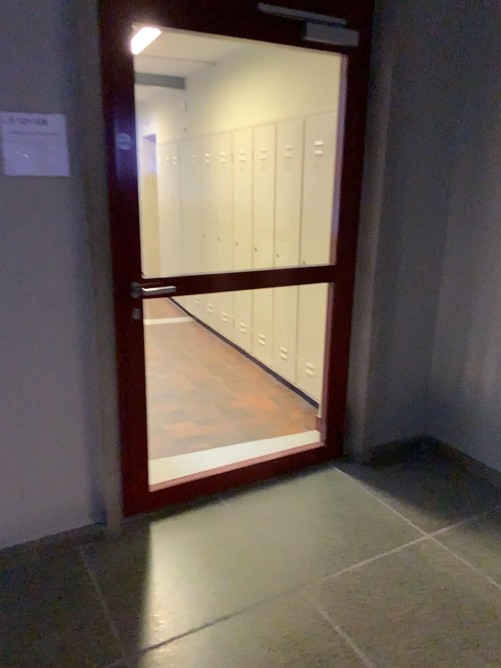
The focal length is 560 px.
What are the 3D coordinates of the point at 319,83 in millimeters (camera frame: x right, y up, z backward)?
(410, 1491, -3302)

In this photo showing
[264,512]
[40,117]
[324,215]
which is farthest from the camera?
[324,215]

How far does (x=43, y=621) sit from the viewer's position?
6.40ft

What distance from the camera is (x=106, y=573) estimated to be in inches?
85.9

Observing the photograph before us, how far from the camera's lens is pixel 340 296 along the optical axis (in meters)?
2.83

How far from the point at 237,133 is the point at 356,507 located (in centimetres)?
307

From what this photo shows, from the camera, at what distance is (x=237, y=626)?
1951 millimetres

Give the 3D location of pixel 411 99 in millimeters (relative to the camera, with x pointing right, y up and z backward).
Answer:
(783, 1140, -2697)

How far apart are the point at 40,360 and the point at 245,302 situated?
2.73 meters

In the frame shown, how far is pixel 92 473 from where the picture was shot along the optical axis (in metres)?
2.36

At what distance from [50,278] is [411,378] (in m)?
2.04

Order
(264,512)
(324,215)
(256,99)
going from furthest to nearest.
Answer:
1. (256,99)
2. (324,215)
3. (264,512)

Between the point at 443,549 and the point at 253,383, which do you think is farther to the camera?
the point at 253,383

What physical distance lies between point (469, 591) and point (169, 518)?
1270 millimetres

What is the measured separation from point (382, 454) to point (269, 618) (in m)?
1.36

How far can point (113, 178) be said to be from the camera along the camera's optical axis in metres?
2.10

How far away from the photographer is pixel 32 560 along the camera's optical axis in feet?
7.34

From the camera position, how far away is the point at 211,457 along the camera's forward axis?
123 inches

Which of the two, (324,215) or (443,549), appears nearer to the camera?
(443,549)

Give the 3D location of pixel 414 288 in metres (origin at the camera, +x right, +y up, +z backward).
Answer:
(0.88, 0.24, -2.99)

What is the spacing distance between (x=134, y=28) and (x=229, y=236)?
2.84 m

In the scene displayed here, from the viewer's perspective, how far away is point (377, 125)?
260cm

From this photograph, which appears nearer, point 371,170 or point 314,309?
point 371,170
